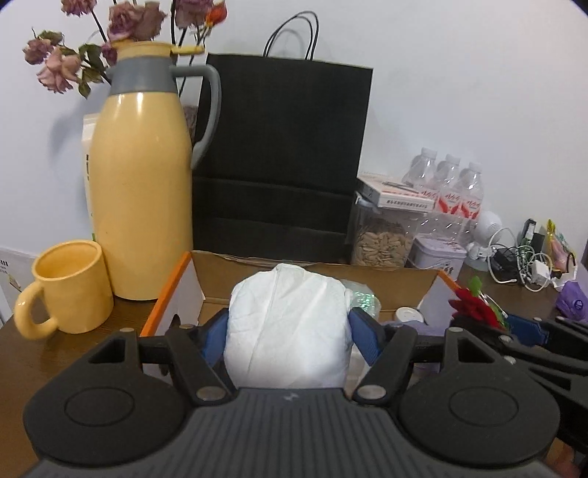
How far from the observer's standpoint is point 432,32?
37.8 cm

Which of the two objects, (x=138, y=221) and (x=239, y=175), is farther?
(x=239, y=175)

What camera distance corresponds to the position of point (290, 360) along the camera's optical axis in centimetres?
11.6

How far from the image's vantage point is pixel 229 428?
4.7 centimetres

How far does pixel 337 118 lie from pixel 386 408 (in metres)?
0.385

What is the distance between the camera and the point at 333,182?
1.330ft

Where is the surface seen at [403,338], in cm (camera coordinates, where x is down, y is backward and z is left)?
(3.3, -8.8, -4.0)

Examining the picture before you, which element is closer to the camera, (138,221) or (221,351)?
(221,351)

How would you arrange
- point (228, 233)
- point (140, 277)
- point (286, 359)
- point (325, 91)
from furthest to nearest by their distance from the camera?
point (228, 233)
point (325, 91)
point (140, 277)
point (286, 359)

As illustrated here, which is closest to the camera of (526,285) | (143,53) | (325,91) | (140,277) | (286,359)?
(286,359)

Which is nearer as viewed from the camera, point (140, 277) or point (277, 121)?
point (140, 277)

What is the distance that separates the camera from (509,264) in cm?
51.0

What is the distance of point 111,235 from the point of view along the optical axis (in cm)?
26.8

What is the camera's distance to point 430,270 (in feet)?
1.093

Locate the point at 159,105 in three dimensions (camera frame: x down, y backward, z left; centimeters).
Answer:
(-15.4, -24.8, 14.6)

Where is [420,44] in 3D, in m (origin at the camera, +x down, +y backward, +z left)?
(-0.401, -0.393, -0.257)

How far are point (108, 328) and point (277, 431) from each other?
0.301m

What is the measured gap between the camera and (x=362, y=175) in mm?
469

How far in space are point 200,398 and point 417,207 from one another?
393mm

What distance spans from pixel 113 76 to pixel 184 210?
19.6cm

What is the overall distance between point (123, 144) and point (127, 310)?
19.5 centimetres

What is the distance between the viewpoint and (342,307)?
5.47 inches

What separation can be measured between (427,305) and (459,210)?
0.269m
